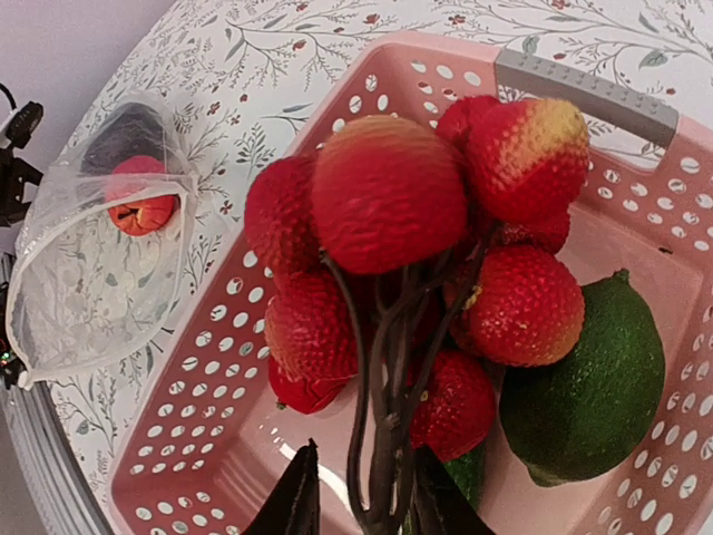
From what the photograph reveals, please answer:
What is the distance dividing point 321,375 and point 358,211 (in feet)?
0.179

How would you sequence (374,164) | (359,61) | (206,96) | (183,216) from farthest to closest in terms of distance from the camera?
1. (206,96)
2. (183,216)
3. (359,61)
4. (374,164)

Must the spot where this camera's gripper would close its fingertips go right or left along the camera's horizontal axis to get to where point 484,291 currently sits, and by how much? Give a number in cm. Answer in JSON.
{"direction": "right", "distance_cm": 3.3}

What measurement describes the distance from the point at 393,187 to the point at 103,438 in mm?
358

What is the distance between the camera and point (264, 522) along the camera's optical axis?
59mm

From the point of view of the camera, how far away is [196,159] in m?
0.322

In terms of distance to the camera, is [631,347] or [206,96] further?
[206,96]

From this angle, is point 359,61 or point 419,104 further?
point 419,104

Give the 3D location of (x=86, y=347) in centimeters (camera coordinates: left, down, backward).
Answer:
(28.0, 8.4, -31.6)

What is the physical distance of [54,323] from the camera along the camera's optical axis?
14.15 inches

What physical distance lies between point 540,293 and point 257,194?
0.086 meters

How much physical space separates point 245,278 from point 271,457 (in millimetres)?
116

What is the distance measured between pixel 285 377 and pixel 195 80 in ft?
1.220

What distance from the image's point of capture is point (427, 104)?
0.193m

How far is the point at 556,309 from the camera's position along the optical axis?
0.310ft

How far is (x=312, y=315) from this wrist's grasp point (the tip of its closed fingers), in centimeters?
4.3

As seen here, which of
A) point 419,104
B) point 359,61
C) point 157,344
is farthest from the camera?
point 157,344

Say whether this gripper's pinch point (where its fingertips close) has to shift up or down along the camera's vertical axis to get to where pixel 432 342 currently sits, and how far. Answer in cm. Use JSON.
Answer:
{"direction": "up", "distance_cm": 3.1}

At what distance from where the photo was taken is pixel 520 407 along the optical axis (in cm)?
11.7

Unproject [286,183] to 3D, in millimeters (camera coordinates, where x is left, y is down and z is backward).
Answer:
(20, -23, -106)

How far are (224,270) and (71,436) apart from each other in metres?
0.330

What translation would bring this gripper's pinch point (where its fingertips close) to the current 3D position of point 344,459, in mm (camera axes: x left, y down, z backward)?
(9, 54, -97)

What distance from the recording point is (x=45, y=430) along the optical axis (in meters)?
0.318

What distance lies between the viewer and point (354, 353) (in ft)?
0.353

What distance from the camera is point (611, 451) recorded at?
0.311 feet

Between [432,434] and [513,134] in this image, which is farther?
[432,434]

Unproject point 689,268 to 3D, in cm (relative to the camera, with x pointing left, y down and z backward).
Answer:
(-17.5, 0.1, -14.8)
